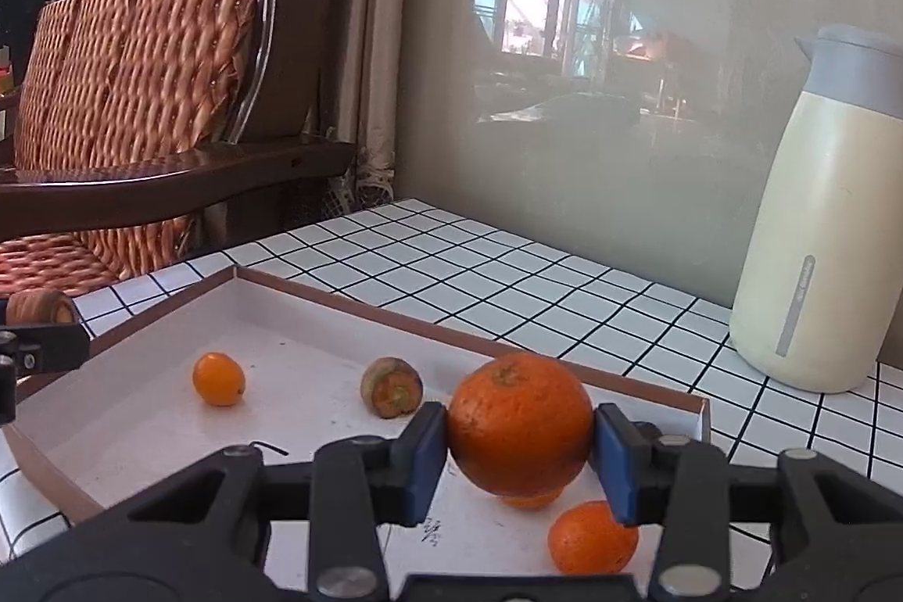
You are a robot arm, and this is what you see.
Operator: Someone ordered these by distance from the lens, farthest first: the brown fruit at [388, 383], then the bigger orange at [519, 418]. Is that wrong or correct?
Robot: correct
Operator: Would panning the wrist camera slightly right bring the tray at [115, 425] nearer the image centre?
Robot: no
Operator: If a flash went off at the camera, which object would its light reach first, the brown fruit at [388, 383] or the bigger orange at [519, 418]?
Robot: the bigger orange
